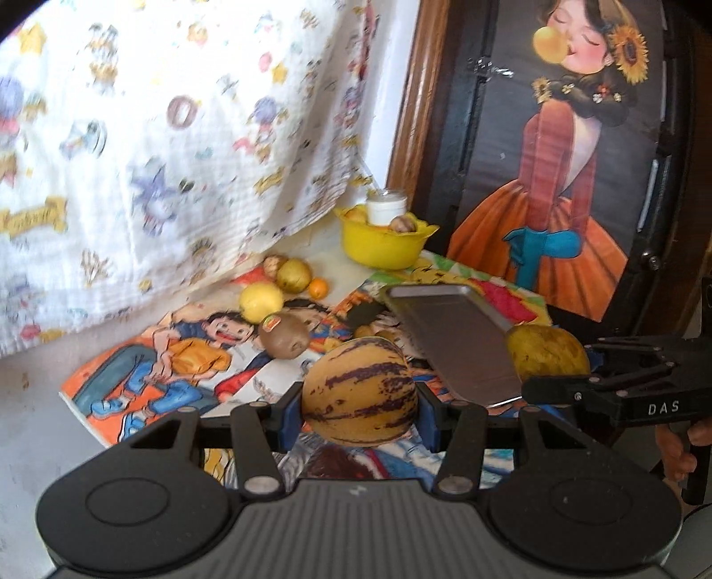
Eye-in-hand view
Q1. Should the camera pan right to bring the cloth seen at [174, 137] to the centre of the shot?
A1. no

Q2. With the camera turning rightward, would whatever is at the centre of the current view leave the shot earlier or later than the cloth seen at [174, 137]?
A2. later

